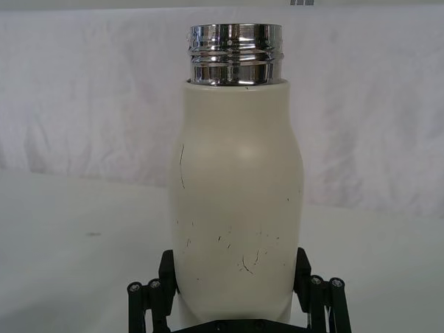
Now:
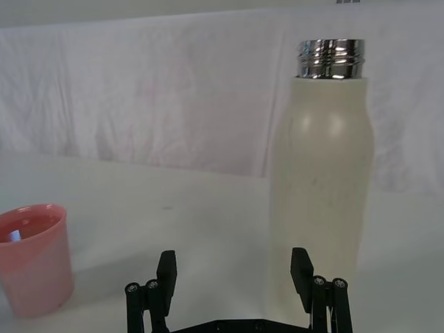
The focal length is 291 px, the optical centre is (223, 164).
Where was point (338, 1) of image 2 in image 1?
[291, 3]
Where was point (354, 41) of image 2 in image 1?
[265, 27]
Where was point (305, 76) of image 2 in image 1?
[200, 81]
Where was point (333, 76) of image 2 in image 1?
[238, 81]
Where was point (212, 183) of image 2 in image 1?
[152, 199]
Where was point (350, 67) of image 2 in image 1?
[263, 67]
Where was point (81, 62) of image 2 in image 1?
[3, 58]
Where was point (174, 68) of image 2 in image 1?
[112, 68]
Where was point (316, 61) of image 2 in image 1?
[213, 58]
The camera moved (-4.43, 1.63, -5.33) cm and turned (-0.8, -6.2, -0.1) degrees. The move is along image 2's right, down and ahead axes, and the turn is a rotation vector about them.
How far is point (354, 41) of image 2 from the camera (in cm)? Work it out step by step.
Same point in image 1: (265, 27)
Lens distortion: small
With the camera's turn undone = (265, 27) rotated by (0.8, 6.2, 0.1) degrees = (298, 19)
Shift in x = 298 − 354 = -56 px
Pixels from centre = 298 − 223 = 75 px
Depth = (focal length × move right − pixels from centre × move ahead) / shift = (291 × (-4.43) − 75 × (-5.33)) / (-56) = (-1289.13 − (-399.75)) / (-56) = -889.38 / (-56) = 15.9 cm
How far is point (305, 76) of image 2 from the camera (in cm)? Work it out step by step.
Same point in image 1: (200, 81)
Lens distortion: small
With the camera's turn undone = (200, 81) rotated by (0.8, 6.2, 0.1) degrees = (232, 77)
Shift in x = 232 − 305 = -73 px
Pixels from centre = 232 − 223 = 9 px
Depth = (focal length × move right − pixels from centre × move ahead) / shift = (291 × (-4.43) − 9 × (-5.33)) / (-73) = (-1289.13 − (-47.97)) / (-73) = -1241.16 / (-73) = 17.0 cm
